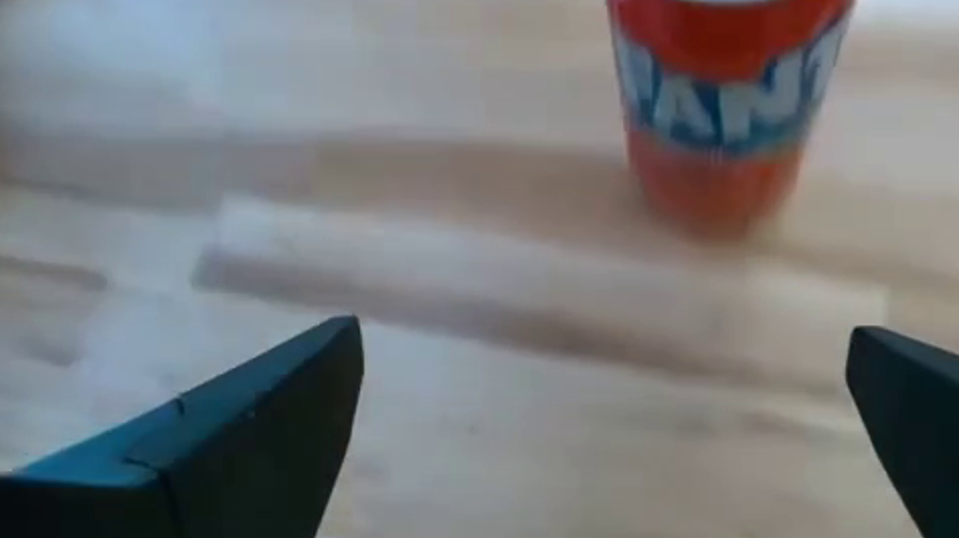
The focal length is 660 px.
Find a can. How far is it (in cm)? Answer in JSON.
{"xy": [731, 45], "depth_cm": 15.0}
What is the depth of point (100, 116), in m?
0.32
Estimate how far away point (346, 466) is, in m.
0.24
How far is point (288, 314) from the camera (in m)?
0.27
